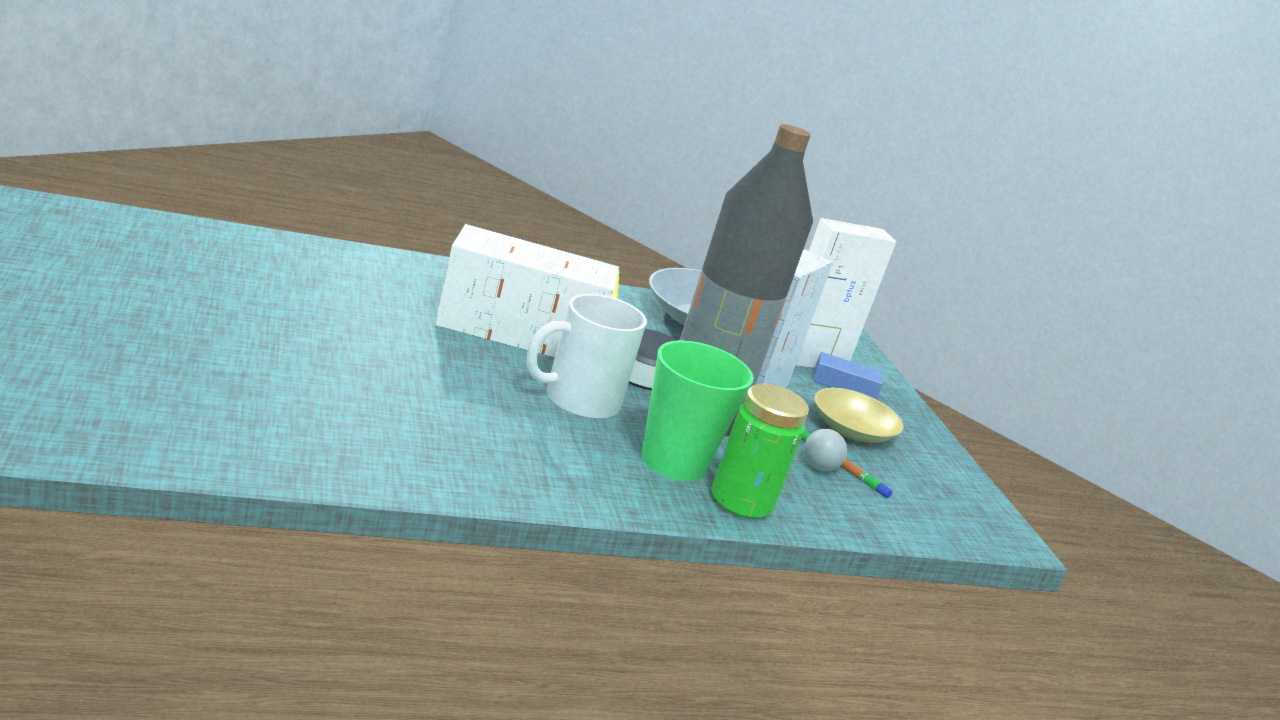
Can you tell how far the box at (x=845, y=287) is from the camera (centimeters)? No need to be exact. Write numbers in words.
one hundred thirty-six centimetres
Looking at this photo, what's the depth of the block at (x=847, y=375) (centimeters)? No need to be exact. Write numbers in words.
one hundred thirty-six centimetres
Tell me the distance between the camera and the cup at (x=691, y=407). (in centimeters) No need to be exact. Write numbers in words.
one hundred four centimetres
Depth reading at the surface at (x=886, y=696) (centimeters)? No need to be exact. Write numbers in words.
two hundred twenty-two centimetres
Taking the ball at (x=825, y=450) as the closer one, how much farther is the surface at (x=826, y=354) (centimeters)? No need to be exact. Write numbers in words.
twenty-four centimetres
distance from camera to the surface at (x=1027, y=334) (centimeters)? No need to be exact. Write numbers in words.
three hundred thirty-six centimetres
